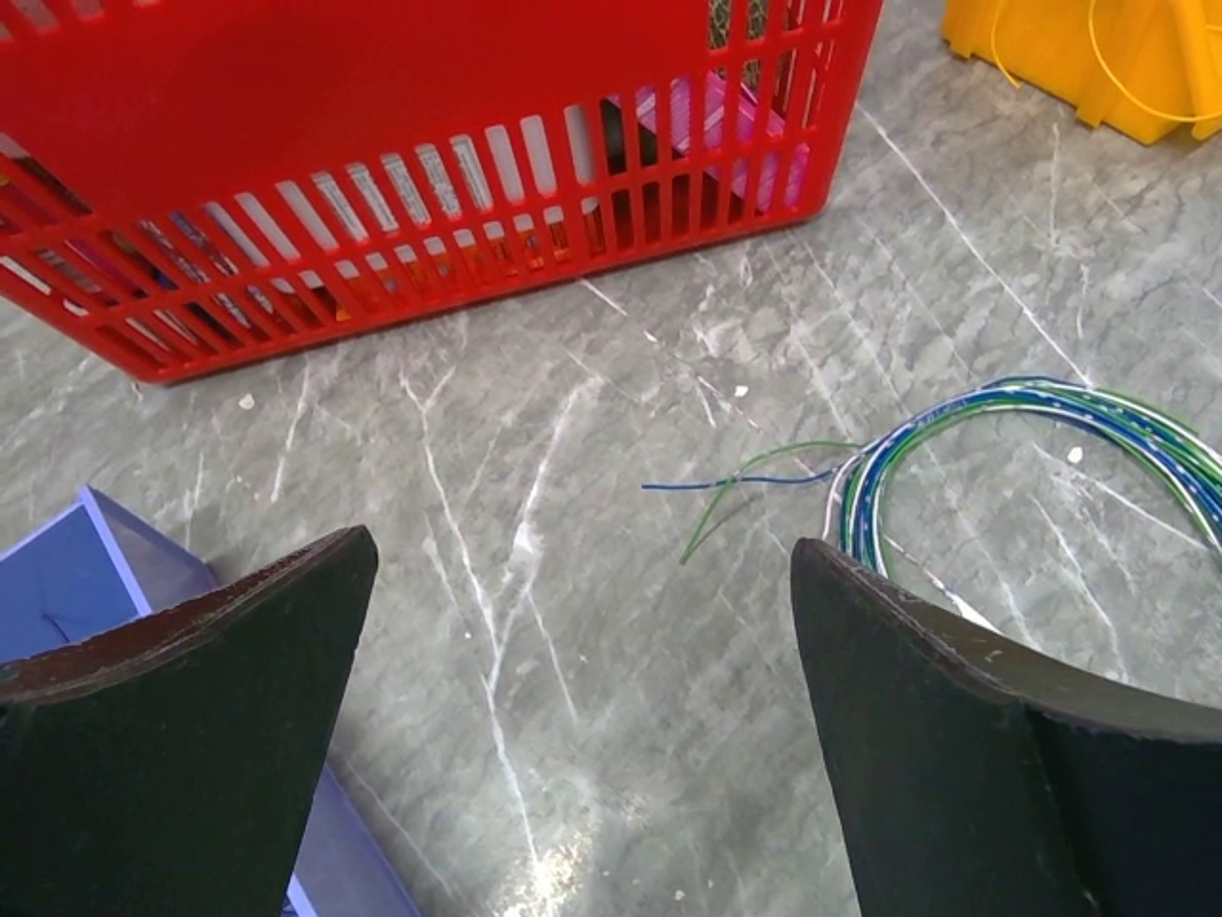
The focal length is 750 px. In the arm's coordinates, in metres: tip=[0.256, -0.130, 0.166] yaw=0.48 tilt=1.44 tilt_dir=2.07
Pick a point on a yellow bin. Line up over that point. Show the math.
Yellow bin: at (1135, 62)
Going straight down, the gripper lands at: (659, 731)
Error right in the picture ≈ 0.247 m
Error up in the picture ≈ 0.297 m
Picture right, in the arm's axes = (cos(yaw), sin(yaw)) = (cos(0.48), sin(0.48)) = (0.887, 0.462)
Picture up, in the arm's axes = (-sin(yaw), cos(yaw)) = (-0.462, 0.887)
Move = error right × picture right + error up × picture up = 0.247 × (0.887, 0.462) + 0.297 × (-0.462, 0.887) = (0.082, 0.378) m
Goal = tip + move = (0.256, -0.130) + (0.082, 0.378) = (0.338, 0.248) m
Length of the move = √(0.082² + 0.378²) = 0.387 m
Already lined up (within 0.02 m)? 0.387 ≥ 0.02, so no
